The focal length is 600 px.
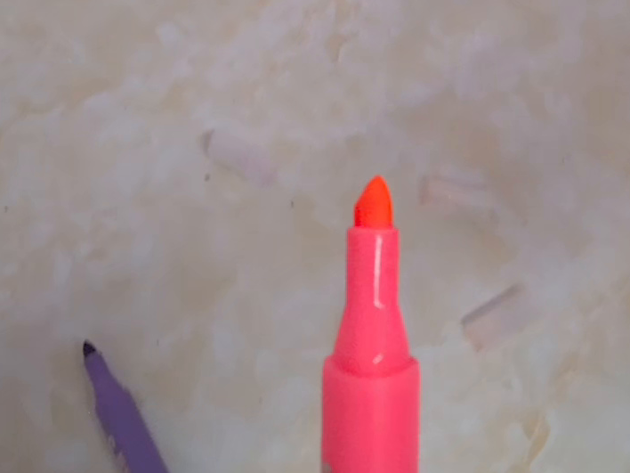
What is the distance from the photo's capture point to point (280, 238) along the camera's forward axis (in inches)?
12.20

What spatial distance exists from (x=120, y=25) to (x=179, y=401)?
20.7cm

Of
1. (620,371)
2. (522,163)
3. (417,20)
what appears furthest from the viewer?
(417,20)

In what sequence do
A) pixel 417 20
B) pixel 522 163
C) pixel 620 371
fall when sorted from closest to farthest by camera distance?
pixel 620 371 < pixel 522 163 < pixel 417 20

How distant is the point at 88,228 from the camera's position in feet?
1.008

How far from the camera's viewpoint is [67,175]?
31.8 centimetres

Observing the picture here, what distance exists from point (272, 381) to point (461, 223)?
12.4cm

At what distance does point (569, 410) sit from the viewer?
283mm

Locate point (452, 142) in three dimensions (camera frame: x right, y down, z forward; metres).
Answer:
(0.080, -0.051, 0.337)

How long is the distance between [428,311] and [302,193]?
87 mm

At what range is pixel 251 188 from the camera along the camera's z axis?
1.049ft

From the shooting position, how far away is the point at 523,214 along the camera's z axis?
32.2 cm

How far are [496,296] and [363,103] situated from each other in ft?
0.416

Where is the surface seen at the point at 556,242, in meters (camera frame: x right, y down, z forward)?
(0.132, 0.003, 0.316)

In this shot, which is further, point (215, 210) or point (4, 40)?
point (4, 40)

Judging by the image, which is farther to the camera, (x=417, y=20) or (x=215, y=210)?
(x=417, y=20)

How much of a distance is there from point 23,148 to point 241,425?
0.176m

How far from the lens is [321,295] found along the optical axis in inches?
11.79

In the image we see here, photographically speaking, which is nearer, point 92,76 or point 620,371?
point 620,371

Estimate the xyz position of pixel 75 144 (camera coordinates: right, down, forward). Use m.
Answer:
(-0.124, -0.046, 0.325)

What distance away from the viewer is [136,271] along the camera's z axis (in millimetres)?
300

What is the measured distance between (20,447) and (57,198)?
11.0 centimetres

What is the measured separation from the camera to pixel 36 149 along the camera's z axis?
0.323 meters
